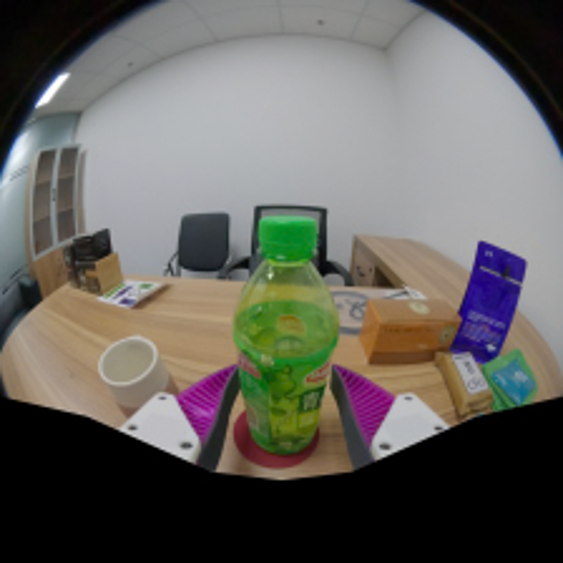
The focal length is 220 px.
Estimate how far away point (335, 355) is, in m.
0.309
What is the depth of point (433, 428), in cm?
5.4
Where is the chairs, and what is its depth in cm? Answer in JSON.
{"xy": [202, 245], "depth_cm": 133.2}
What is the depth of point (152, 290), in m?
0.462
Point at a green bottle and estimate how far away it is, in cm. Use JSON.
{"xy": [285, 353], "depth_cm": 10.1}
